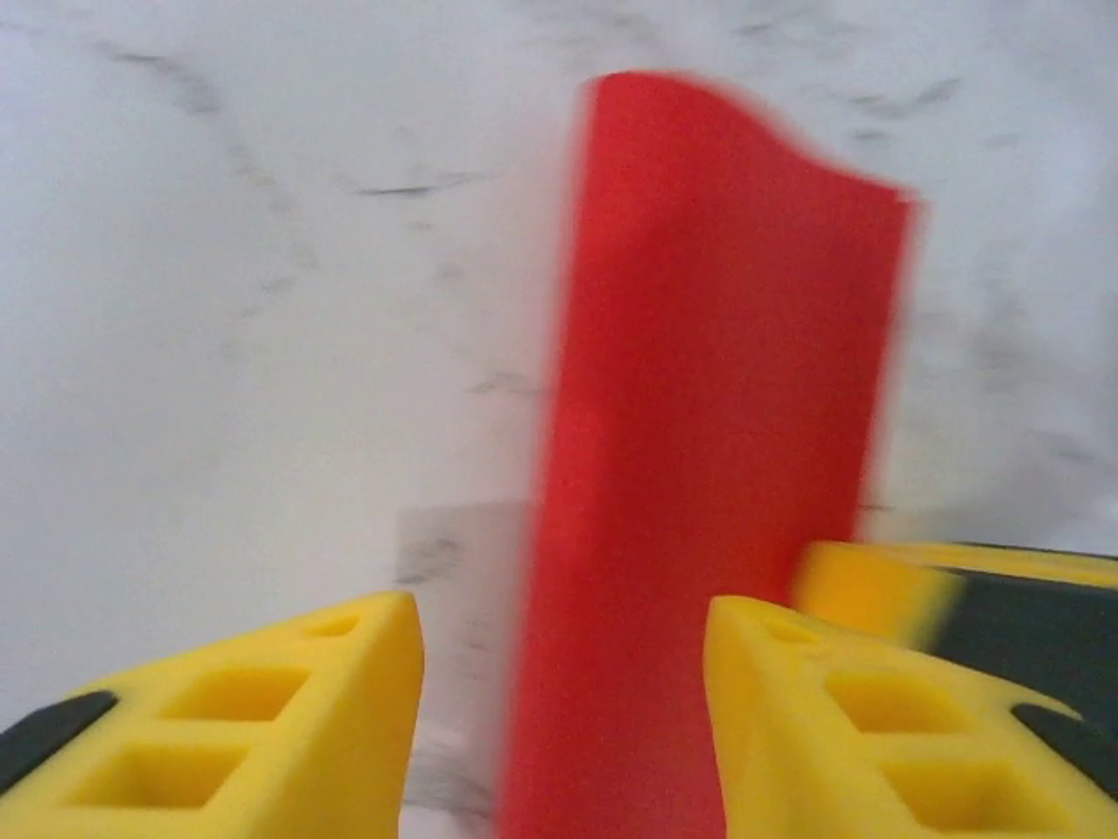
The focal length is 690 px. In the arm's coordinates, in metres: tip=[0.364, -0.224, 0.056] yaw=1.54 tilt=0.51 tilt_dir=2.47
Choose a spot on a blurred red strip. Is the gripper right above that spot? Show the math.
Blurred red strip: pixel (699, 437)
Spot straight below the gripper: (492, 537)
Gap right in the picture ≈ 0.042 m
Gap up in the picture ≈ 0.019 m
Picture right, in the arm's axes = (cos(yaw), sin(yaw)) = (cos(1.54), sin(1.54)) = (0.031, 1.000)
Picture up, in the arm's axes = (-sin(yaw), cos(yaw)) = (-1.000, 0.031)
Move = gap right × picture right + gap up × picture up = 0.042 × (0.031, 1.000) + 0.019 × (-1.000, 0.031) = (-0.018, 0.043) m
Goal = tip + move = (0.364, -0.224) + (-0.018, 0.043) = (0.346, -0.181) m
Length of the move = √((-0.018)² + 0.043²) = 0.047 m
Lined up (within 0.02 m)? 0.047 ≥ 0.02, so no
